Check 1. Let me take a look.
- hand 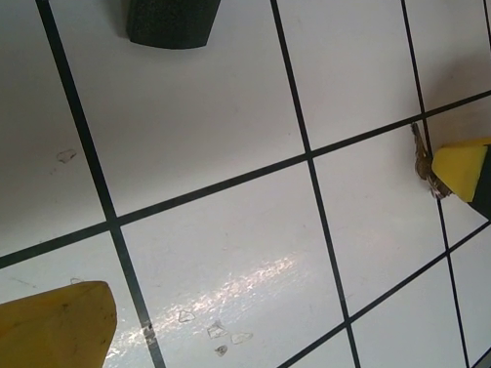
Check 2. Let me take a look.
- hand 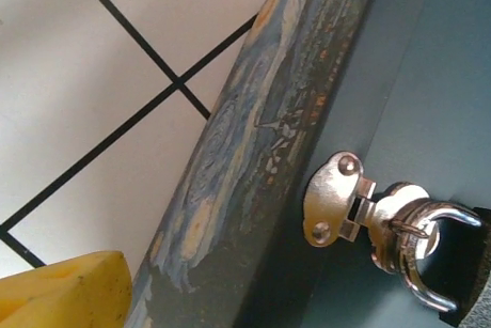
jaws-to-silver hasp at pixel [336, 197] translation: right by 0.5 centimetres, up by 1.3 centimetres, forward by 1.0 centimetres
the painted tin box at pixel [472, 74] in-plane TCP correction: right by 4.4 centimetres, up by 3.1 centimetres
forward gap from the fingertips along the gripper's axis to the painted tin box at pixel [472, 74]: 4.3 centimetres
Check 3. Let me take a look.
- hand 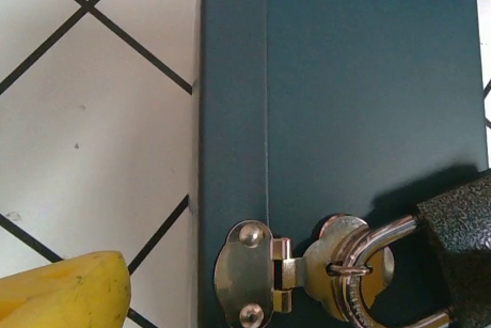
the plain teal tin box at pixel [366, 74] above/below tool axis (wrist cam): up by 3.6 centimetres
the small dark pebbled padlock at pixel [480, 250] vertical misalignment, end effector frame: up by 0.6 centimetres
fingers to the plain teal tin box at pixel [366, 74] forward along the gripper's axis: 2.9 centimetres
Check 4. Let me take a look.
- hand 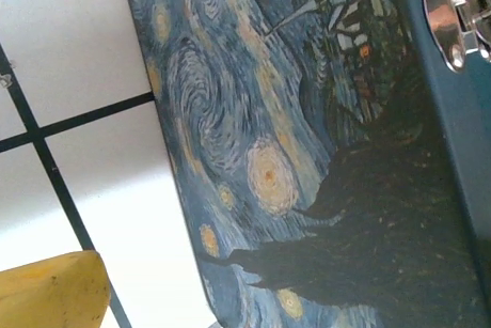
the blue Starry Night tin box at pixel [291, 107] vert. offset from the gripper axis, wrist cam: up by 2.6 centimetres
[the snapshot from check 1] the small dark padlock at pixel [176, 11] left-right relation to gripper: left
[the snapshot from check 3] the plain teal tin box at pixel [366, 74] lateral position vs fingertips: right by 1.2 centimetres
